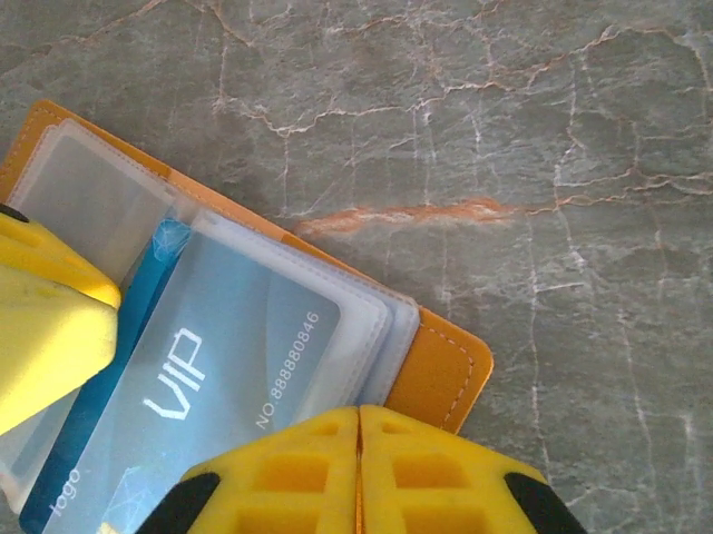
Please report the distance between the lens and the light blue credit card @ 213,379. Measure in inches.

4 in

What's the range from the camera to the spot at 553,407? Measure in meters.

0.09 m

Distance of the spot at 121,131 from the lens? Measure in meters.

0.14 m

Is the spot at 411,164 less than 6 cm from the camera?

No

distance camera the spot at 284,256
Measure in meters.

0.10 m

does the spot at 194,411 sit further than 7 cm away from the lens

Yes

